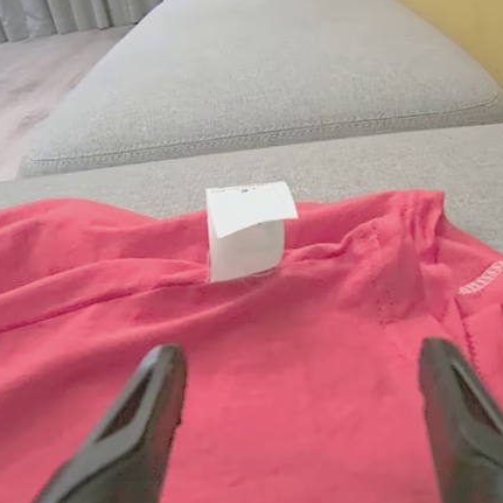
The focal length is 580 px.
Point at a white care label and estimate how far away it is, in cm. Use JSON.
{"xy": [249, 208], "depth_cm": 17.6}
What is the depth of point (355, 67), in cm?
63.7
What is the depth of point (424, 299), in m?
0.205
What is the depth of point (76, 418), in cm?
17.4
